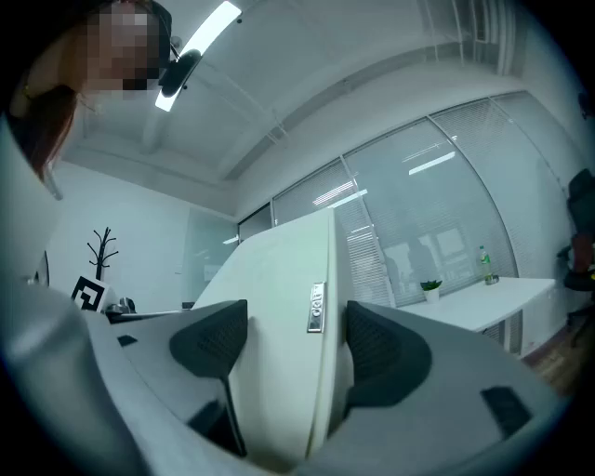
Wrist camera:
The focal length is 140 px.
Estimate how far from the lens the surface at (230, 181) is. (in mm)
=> 2483 mm.
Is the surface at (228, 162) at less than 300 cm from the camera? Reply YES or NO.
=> YES.
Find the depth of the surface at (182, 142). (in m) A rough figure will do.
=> 1.61 m.
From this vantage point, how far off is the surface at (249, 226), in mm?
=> 2035 mm.
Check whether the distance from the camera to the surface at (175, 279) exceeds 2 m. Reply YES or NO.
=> NO.
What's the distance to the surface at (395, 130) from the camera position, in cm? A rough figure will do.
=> 95 cm.
